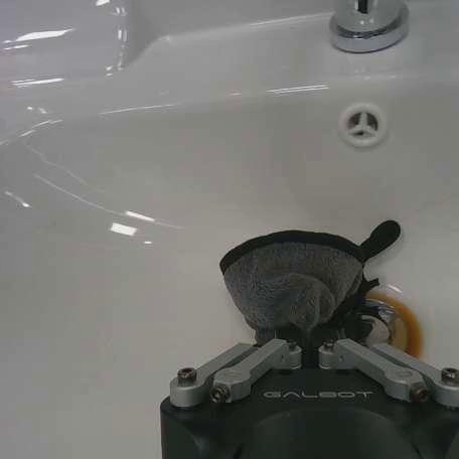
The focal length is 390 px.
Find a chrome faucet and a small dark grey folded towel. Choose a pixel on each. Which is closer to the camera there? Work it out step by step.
Chrome faucet: at (368, 23), depth ≈ 23.7 cm
Small dark grey folded towel: at (290, 278), depth ≈ 20.6 cm
Compare the depths: 20.6 < 23.7
Closer: small dark grey folded towel
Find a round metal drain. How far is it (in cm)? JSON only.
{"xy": [397, 318], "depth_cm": 26.5}
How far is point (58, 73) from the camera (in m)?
0.319
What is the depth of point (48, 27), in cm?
32.2
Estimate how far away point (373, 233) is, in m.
0.278
